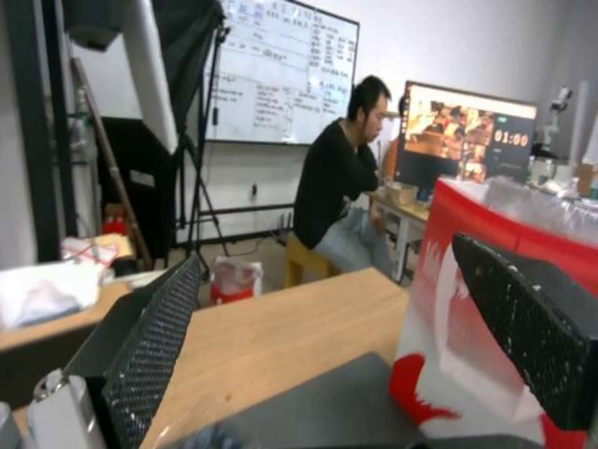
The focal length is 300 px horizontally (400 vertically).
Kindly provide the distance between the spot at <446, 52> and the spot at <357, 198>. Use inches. 97.6
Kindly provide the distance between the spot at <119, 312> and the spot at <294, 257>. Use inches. 79.5
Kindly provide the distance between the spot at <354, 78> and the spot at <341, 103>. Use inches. 9.4
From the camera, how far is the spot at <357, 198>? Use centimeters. 180.3
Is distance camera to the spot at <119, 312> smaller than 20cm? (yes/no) yes
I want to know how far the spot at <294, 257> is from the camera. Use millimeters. 2099
